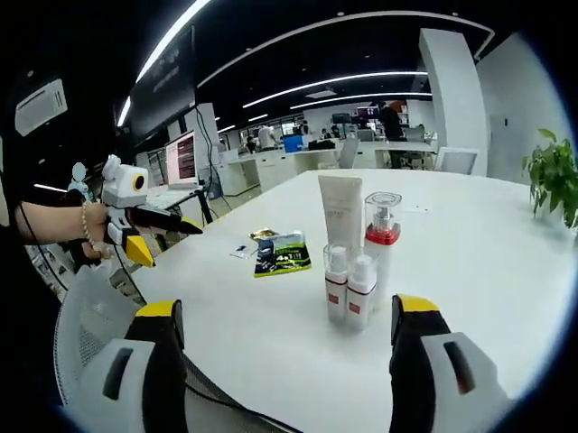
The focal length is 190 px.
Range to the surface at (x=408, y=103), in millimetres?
4291 mm
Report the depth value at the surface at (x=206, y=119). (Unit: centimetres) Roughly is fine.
428 cm
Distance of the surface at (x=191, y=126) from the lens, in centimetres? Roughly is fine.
396 cm
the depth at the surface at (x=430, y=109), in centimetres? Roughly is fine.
397 cm
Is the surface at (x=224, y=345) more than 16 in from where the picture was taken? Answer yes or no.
no
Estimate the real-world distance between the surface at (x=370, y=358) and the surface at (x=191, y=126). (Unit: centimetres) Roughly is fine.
514 cm
